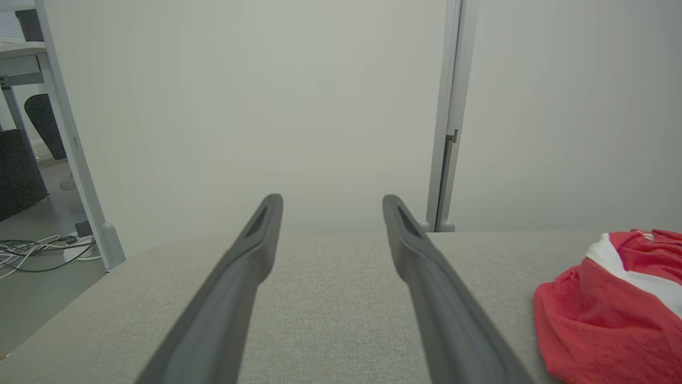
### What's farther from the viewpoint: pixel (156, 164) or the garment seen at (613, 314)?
The farther one is pixel (156, 164).

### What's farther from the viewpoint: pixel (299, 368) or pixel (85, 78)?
The farther one is pixel (85, 78).

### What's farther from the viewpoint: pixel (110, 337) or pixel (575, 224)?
The farther one is pixel (575, 224).

